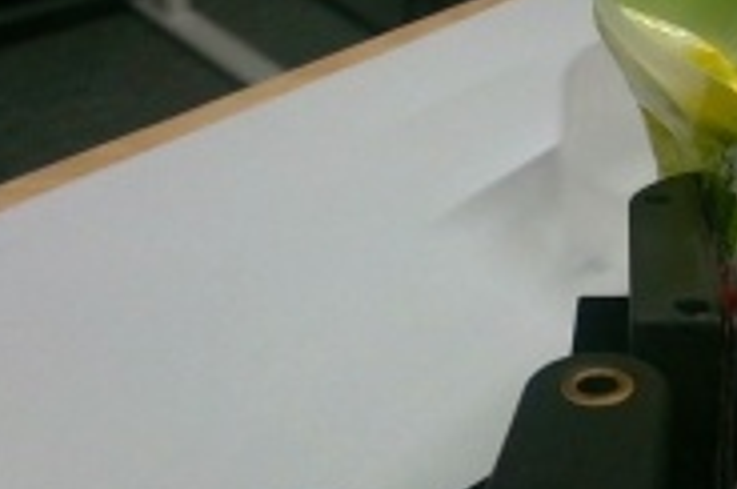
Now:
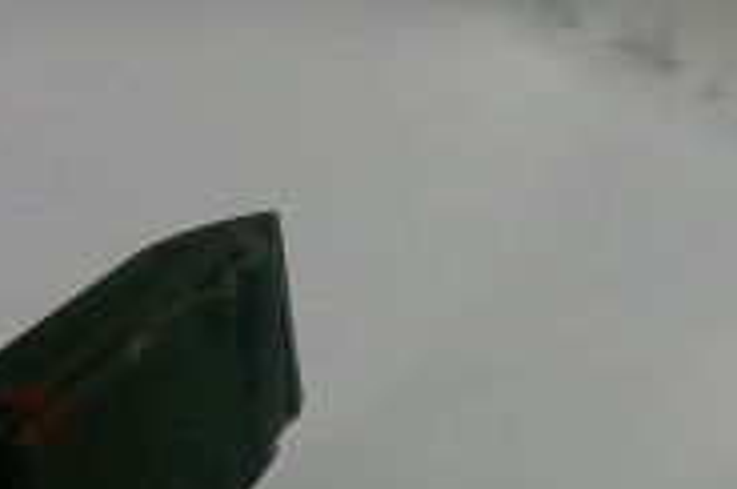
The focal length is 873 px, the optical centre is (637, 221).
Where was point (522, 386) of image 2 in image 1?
out of view
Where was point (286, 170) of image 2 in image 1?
[334, 482]
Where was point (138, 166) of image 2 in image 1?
[204, 487]
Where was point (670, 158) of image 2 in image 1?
hidden
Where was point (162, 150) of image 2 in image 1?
[225, 466]
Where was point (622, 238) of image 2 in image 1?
out of view
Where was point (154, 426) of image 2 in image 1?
on the gripper
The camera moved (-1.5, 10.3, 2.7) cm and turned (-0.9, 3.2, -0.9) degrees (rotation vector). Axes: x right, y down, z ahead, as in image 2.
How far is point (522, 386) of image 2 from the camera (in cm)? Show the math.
Match in image 1: out of view, so can't triangulate
Depth by eye ≈ 22.9 cm
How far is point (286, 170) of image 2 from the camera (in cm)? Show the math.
Match in image 1: (334, 482)
Lens distortion: small
Without the rotation = (334, 482) rotated by (0.9, -3.2, 0.9) degrees = (276, 467)
Shift in y = 467 - 170 = 297 px
Pixels from centre = 467 - 221 = 246 px
Depth = (focal length * move down - pixels from centre * move ahead) / shift = (873 * 10.3 - 246 * 2.7) / 297 = (8991.9 - 664.2) / 297 = 8327.7 / 297 = 28.0 cm
